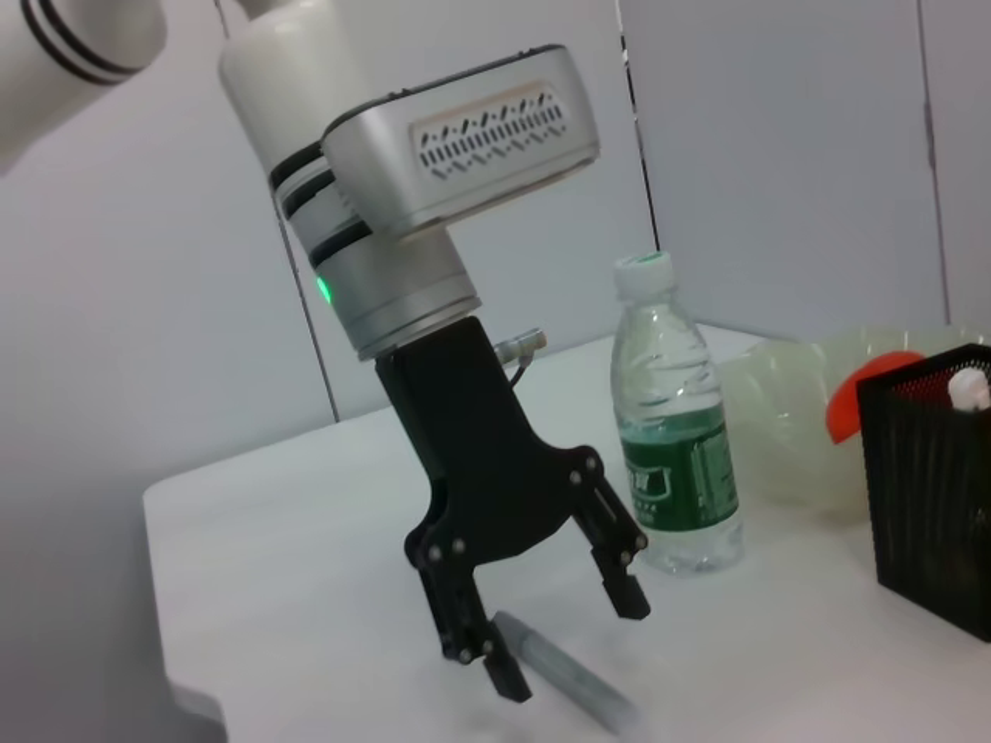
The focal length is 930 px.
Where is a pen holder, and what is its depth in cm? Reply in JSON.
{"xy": [929, 463], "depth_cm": 42.4}
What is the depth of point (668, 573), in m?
0.543
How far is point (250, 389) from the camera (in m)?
0.935
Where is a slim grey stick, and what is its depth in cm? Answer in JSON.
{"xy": [570, 680], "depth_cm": 44.7}
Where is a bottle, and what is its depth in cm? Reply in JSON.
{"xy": [677, 449], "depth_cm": 51.2}
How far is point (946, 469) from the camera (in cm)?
41.6
